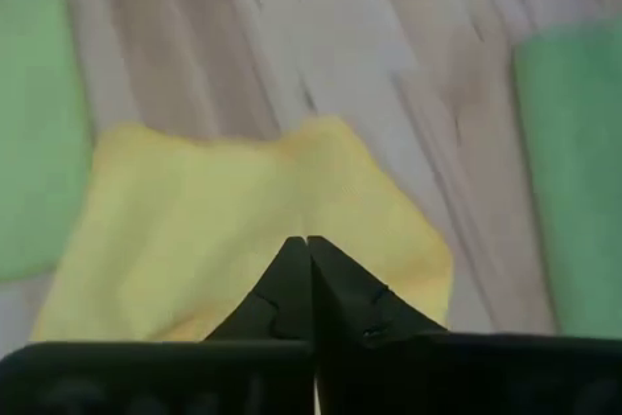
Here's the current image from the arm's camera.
Operator: Should the gripper go up or down in the onboard camera view so it's aimed squarely at the green towel at (596, 70)?
Robot: up
Operator: Tell me whether the jaws would still fall short of the green towel at (596, 70) once pushed 400 millimeters along their axis.
Robot: no
Operator: How far away from the viewer does the yellow microfiber towel at (197, 205) sit?
Robot: 250 millimeters
Operator: Tell me the sideways distance I'd have to cover to line up with the yellow microfiber towel at (197, 205).
Robot: left: 48 millimeters
Operator: Determine the left-right offset of the green towel at (596, 70) from the fingertips.
Robot: right: 182 millimeters
